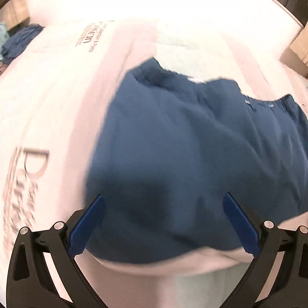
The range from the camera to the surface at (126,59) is 28.2cm.
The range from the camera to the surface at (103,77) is 24.5cm.
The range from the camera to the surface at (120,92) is 21.7cm.
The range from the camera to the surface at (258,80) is 34.9cm.
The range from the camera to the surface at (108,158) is 16.4cm.
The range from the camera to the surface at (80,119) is 19.4cm.
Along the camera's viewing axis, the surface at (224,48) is 39.6cm out.
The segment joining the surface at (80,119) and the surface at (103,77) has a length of 11.1cm.
